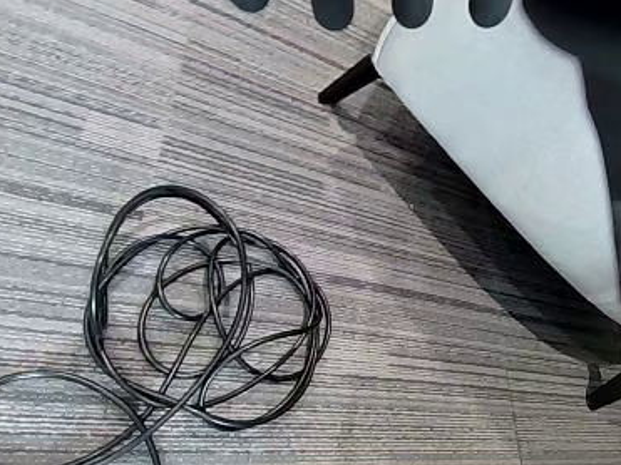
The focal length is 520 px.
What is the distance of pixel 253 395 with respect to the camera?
52.5cm

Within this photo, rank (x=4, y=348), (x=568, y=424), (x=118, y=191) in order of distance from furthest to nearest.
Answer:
(x=568, y=424) > (x=118, y=191) > (x=4, y=348)

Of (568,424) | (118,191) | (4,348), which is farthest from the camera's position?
(568,424)

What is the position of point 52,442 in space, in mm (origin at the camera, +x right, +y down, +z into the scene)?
(-191, 158, 443)

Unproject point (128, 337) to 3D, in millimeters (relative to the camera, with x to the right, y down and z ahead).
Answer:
(-155, 90, 495)

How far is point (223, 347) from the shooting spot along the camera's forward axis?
481 millimetres

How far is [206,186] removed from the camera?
596 millimetres

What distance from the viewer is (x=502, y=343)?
0.72 meters

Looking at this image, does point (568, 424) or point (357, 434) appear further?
point (568, 424)

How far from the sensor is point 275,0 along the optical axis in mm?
785

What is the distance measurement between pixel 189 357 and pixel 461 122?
372mm

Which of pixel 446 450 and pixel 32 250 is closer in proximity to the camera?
pixel 32 250

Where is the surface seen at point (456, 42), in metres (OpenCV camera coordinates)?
(0.150, -0.197, 0.517)

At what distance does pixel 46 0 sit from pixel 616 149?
661 mm

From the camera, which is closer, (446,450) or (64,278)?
(64,278)

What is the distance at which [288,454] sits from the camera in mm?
521

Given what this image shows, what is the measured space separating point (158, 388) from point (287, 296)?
15.6cm

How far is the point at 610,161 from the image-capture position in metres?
0.08

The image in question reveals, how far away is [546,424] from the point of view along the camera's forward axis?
693 millimetres

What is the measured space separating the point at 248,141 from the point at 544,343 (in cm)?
52.4

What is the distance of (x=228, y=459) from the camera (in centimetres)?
49.4

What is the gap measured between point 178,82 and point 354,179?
0.25 meters

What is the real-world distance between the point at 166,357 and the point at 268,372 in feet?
0.30
